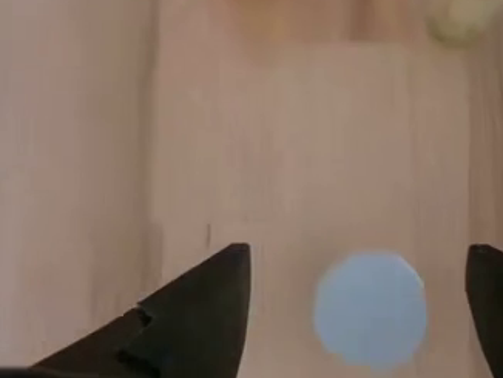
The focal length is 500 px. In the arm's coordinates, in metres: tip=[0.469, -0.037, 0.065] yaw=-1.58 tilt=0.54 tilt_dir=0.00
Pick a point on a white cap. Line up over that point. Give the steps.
White cap: pixel (371, 312)
Where the gripper would land: (366, 263)
Error right in the image ≈ 0.001 m
Error up in the image ≈ -0.011 m
Image right, in the arm's axes = (cos(yaw), sin(yaw)) = (cos(-1.58), sin(-1.58)) = (-0.009, -1.000)
Image up, in the arm's axes = (-sin(yaw), cos(yaw)) = (1.000, -0.009)
Move = error right × image right + error up × image up = 0.001 × (-0.009, -1.000) + (-0.011) × (1.000, -0.009) = (-0.011, -0.001) m
Goal = tip + move = (0.469, -0.037) + (-0.011, -0.001) = (0.458, -0.038) m
Length of the move = √((-0.011)² + (-0.001)²) = 0.011 m
Lined up before the move (within 0.02 m)? 0.011 < 0.02, so yes
